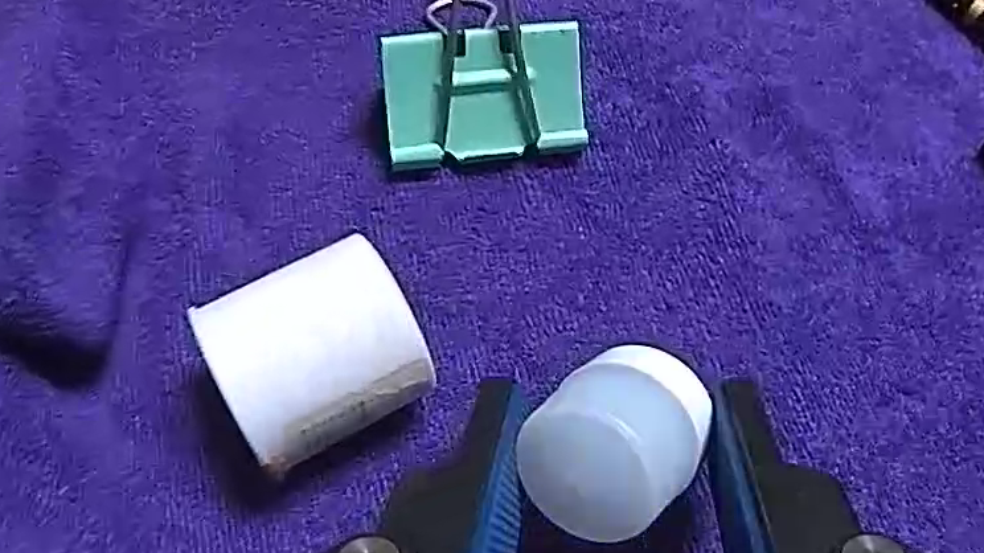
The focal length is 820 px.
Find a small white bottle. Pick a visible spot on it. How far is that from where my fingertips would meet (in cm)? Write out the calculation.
Where the fingertips would meet: at (613, 411), depth ≈ 13.1 cm
Small white bottle: at (616, 443), depth ≈ 10.3 cm
Ahead = object depth − fingertip depth = 10.3 − 13.1 = -2.8 cm
Right of the fingertips ≈ 0.0 cm
Down from the fingertips ≈ -0.3 cm
Straight-line distance = √(ahead² + right² + down²) = √((-2.8)² + 0.0² + (-0.3)²) = 2.8 cm
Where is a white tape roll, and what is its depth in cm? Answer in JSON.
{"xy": [312, 344], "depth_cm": 11.0}
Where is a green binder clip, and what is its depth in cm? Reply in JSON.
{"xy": [484, 99], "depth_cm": 16.3}
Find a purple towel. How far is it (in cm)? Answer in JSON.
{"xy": [762, 20], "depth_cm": 21.0}
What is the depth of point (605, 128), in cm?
17.8
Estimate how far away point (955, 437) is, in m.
0.145
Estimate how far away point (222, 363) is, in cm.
10.4
